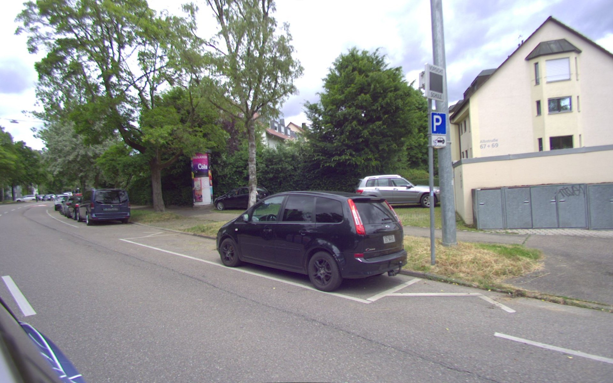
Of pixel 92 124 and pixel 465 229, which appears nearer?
pixel 465 229

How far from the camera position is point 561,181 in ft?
31.9

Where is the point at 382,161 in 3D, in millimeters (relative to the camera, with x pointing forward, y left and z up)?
(23672, -5972, 2110)

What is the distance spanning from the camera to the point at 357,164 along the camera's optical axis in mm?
22938

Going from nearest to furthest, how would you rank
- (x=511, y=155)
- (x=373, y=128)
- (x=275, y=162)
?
1. (x=511, y=155)
2. (x=373, y=128)
3. (x=275, y=162)

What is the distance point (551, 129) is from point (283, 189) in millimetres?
19820

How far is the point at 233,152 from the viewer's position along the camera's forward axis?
25872mm

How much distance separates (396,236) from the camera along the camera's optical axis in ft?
17.2

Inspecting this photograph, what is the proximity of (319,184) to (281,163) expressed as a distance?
335 cm

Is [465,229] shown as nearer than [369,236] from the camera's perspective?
No

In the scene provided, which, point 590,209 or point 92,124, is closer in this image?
point 590,209

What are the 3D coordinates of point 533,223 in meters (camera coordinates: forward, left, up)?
(9.32, -6.76, -0.94)

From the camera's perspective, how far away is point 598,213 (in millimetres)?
8763

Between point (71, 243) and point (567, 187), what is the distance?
618 inches

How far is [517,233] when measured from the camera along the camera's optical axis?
902cm

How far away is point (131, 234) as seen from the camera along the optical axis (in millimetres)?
13701

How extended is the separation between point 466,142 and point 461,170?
798 inches

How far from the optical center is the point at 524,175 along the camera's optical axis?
10.0 meters

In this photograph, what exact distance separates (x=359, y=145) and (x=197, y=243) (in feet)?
50.1

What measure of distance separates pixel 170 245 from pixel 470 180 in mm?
10113

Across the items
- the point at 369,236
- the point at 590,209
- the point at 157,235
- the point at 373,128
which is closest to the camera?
the point at 369,236

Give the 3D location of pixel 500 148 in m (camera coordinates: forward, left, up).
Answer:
(24.27, -15.15, 3.08)

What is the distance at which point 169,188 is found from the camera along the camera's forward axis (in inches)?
1053
